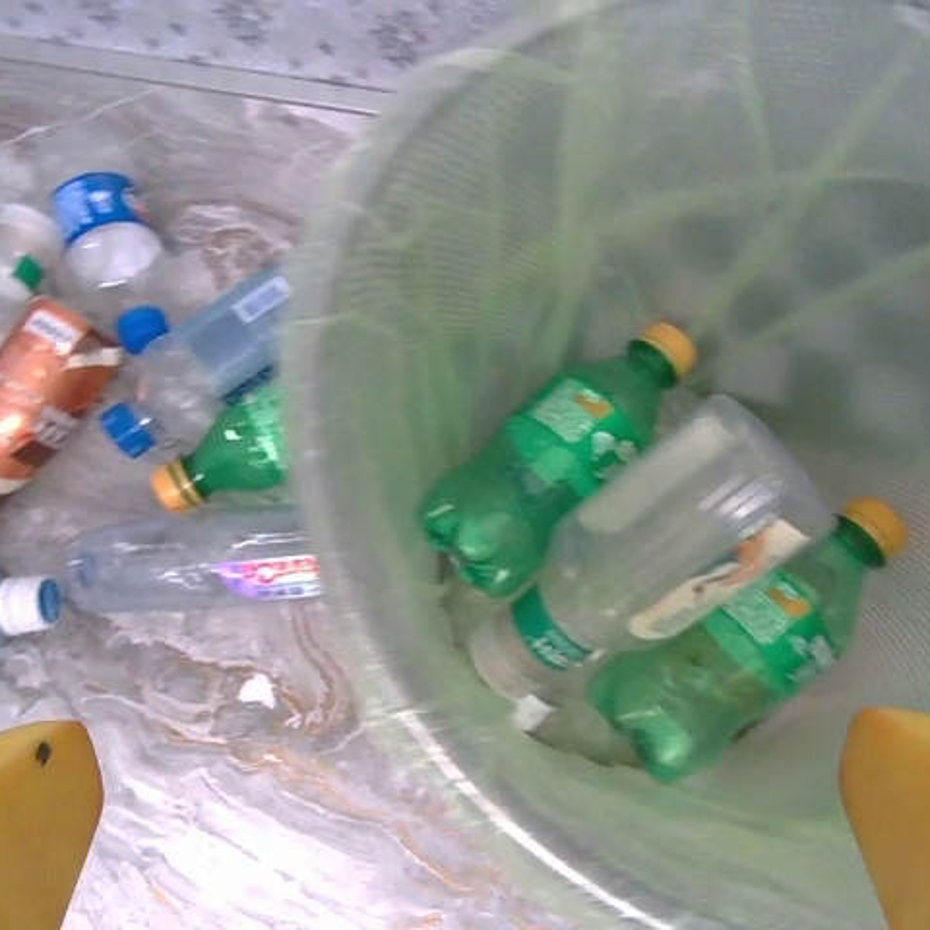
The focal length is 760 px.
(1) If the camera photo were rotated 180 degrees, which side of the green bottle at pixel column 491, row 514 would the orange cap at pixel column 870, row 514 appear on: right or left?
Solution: left
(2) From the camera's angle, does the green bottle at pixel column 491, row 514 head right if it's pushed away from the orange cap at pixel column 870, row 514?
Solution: no
